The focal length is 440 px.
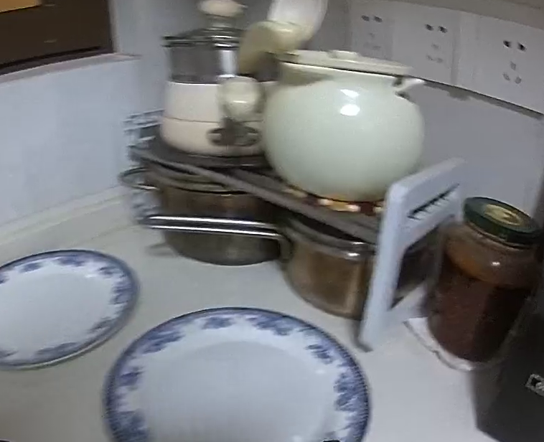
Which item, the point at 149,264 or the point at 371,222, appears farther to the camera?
the point at 149,264

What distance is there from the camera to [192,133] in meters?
0.492

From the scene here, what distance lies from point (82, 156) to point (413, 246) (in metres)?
0.424

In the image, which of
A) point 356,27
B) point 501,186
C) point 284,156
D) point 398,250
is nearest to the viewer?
point 398,250

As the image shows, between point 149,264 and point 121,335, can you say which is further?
point 149,264

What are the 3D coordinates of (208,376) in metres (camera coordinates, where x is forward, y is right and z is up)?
(0.364, -0.053, -0.134)

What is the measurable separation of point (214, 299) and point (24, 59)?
1.345 feet

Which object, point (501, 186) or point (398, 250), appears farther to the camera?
point (501, 186)

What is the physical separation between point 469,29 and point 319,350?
378 mm

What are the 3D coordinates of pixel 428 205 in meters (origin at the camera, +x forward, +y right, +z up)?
(0.425, 0.157, 0.021)

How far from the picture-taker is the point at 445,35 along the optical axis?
0.444 m

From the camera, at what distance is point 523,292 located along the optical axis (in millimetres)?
370

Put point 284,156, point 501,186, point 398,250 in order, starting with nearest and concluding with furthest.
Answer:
point 398,250 < point 284,156 < point 501,186

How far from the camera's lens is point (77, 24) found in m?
0.551

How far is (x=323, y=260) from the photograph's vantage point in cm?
44.0

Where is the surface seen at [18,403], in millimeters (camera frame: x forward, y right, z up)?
(307, -214, -151)

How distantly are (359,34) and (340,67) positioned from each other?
210 mm

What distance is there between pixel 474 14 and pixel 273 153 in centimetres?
28.2

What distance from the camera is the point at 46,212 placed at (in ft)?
1.753

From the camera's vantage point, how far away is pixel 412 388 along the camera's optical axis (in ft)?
1.216

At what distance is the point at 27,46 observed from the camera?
1.657ft

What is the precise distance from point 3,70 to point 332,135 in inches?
16.95

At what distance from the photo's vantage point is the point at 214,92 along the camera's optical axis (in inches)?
18.76
